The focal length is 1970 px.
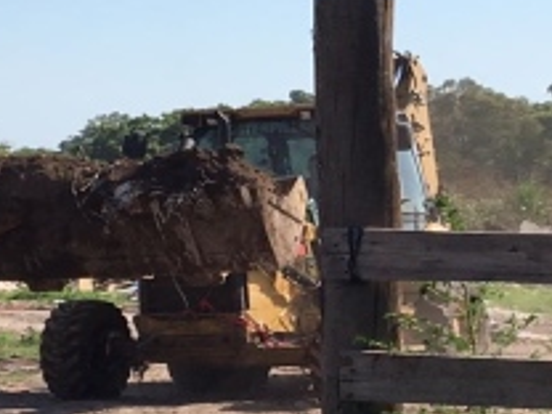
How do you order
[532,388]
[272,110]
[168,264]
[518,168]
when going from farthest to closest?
[518,168]
[272,110]
[168,264]
[532,388]

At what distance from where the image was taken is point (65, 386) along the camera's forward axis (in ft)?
50.5

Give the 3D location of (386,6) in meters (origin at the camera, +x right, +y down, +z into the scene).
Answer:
(0.38, -0.69, 6.85)

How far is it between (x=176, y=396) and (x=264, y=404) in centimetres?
103

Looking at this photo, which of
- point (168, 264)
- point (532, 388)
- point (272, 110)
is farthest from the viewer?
point (272, 110)

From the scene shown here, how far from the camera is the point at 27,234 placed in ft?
46.0

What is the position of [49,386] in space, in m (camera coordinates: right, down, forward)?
(-1.76, 1.39, 15.48)

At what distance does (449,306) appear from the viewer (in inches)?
306

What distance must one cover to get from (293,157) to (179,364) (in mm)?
2008

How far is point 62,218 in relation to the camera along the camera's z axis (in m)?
13.9

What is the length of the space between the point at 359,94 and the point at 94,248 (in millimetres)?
7227

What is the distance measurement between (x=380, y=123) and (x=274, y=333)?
830cm

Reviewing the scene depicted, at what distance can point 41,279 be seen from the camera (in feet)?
47.1

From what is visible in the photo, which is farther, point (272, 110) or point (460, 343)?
point (272, 110)

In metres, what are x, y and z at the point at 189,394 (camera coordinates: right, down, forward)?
(-0.69, 1.50, 15.91)

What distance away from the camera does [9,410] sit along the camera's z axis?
1495 cm

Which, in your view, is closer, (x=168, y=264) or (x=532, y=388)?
(x=532, y=388)

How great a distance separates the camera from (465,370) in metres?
6.36

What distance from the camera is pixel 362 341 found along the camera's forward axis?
6.67m

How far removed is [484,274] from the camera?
638 cm

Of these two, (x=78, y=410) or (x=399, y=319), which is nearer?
(x=399, y=319)

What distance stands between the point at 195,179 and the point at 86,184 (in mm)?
860

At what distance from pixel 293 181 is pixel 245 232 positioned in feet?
2.36
